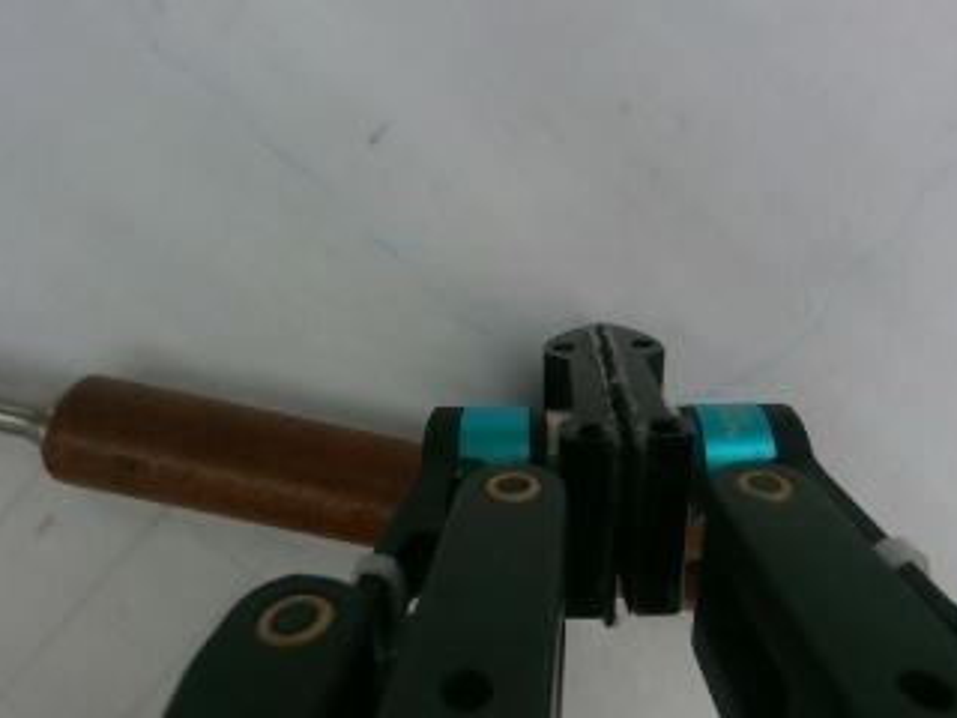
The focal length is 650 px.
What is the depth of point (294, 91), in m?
0.10
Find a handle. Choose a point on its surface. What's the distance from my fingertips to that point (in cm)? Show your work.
Where the fingertips would meet: pixel (582, 395), depth ~ 11.2 cm
Handle: pixel (231, 456), depth ~ 10.0 cm
Ahead = object depth - fingertip depth = 10.0 - 11.2 = -1.2 cm
Right of the fingertips ~ -5.5 cm
Down from the fingertips ~ 0.9 cm
Straight-line distance = sqrt(ahead**2 + right**2 + down**2) = sqrt((-1.2)**2 + (-5.5)**2 + 0.9**2) = 5.7 cm
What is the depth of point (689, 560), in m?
0.08
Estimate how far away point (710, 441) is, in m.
0.07
